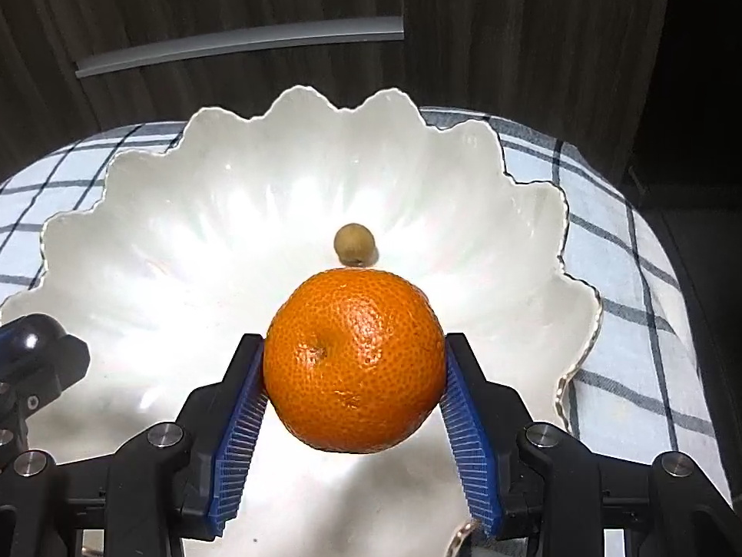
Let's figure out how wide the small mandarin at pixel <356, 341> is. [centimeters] 4.1
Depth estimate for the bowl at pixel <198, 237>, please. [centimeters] 29.1
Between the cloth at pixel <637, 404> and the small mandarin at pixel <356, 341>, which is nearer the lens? small mandarin
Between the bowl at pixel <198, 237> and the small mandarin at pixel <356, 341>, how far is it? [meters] 0.217
